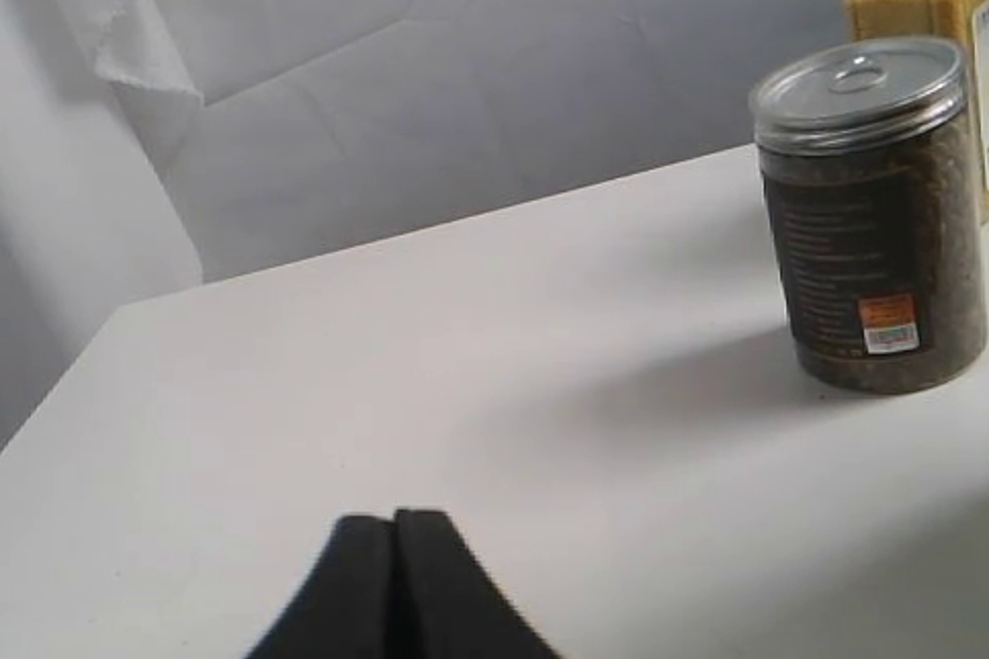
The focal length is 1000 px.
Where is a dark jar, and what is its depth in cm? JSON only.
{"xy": [873, 220], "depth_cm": 35.4}
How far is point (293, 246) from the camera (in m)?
0.909
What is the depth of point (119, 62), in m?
0.786
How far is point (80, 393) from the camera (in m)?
0.665
